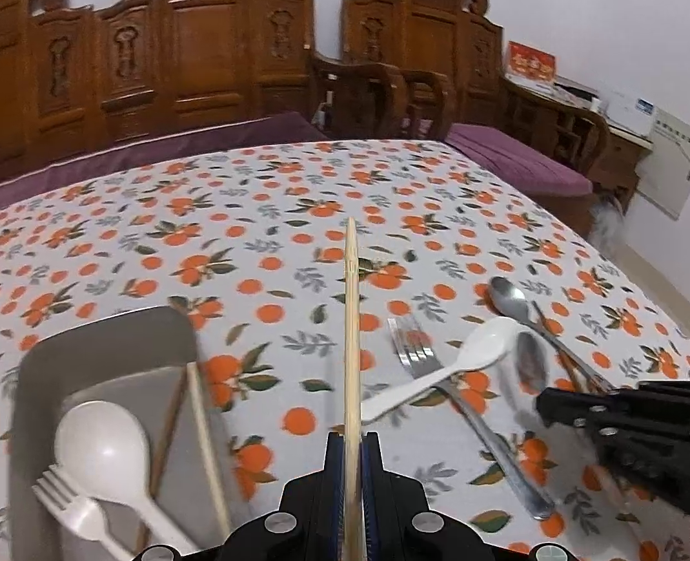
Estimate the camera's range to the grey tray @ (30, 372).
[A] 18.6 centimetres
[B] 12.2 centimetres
[A]
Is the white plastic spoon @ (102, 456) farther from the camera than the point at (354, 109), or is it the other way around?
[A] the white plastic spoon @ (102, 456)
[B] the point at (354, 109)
[B]
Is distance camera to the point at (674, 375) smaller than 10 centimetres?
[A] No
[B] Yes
[A]
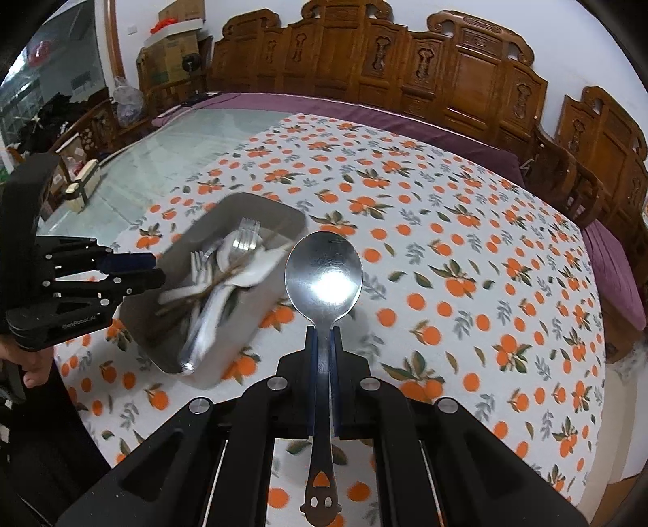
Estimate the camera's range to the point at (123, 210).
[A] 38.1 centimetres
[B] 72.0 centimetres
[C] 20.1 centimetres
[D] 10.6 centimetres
[A]
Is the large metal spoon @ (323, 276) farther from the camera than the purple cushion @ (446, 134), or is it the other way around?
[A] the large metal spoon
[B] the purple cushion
[B]
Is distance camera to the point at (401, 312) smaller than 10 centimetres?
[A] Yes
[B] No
[B]
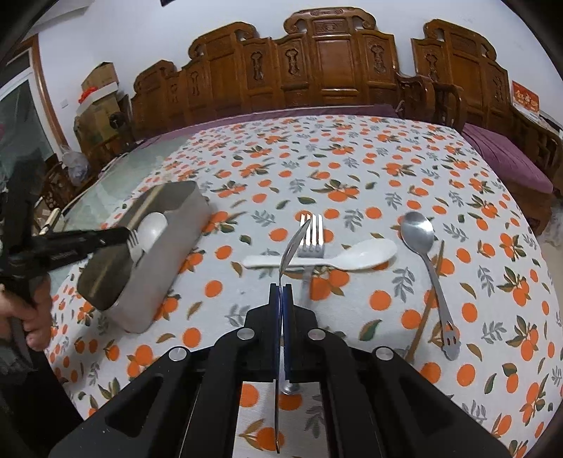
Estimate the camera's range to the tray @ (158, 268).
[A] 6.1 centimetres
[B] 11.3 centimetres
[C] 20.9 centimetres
[C]
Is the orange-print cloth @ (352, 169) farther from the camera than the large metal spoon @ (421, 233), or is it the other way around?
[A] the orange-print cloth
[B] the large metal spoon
[A]
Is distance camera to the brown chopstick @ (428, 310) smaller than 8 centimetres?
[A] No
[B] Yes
[A]
